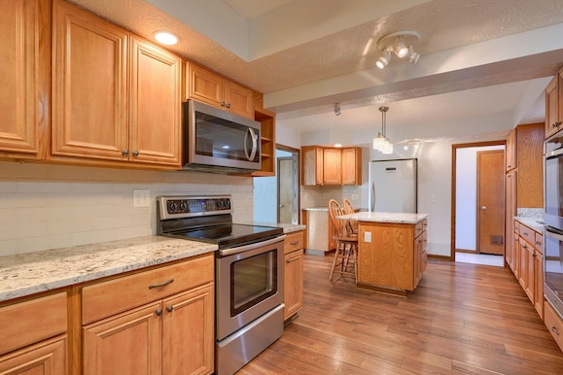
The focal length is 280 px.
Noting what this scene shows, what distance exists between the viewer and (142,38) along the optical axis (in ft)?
5.46

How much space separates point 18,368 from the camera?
94 centimetres

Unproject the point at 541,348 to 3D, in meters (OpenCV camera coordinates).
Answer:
(1.94, 1.20, 2.18)

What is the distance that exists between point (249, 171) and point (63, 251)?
55.4 inches

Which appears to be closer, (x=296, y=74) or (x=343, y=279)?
(x=296, y=74)

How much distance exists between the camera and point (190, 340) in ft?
5.04

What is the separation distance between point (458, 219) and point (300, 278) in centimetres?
449

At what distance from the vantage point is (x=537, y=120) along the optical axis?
11.3ft

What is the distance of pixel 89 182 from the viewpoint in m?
1.67

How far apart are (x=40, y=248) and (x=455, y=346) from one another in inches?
112

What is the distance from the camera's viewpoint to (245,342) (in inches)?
74.3

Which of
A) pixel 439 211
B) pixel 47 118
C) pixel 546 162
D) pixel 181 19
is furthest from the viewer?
pixel 439 211

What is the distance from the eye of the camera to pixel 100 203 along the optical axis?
5.63 feet

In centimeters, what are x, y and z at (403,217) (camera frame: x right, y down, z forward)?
(148, 36, 353)

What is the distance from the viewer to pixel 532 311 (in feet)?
9.36

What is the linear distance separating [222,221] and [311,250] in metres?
3.25

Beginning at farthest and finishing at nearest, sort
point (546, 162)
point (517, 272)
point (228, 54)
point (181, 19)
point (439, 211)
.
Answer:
point (439, 211) → point (517, 272) → point (546, 162) → point (228, 54) → point (181, 19)

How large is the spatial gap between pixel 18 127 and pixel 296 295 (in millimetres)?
2231

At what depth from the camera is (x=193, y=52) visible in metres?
1.86

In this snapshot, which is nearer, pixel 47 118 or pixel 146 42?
pixel 47 118

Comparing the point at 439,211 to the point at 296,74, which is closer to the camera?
the point at 296,74

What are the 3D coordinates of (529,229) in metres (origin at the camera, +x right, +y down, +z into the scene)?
(2.46, 0.42, 2.90)

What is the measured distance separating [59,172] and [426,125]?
4714 mm
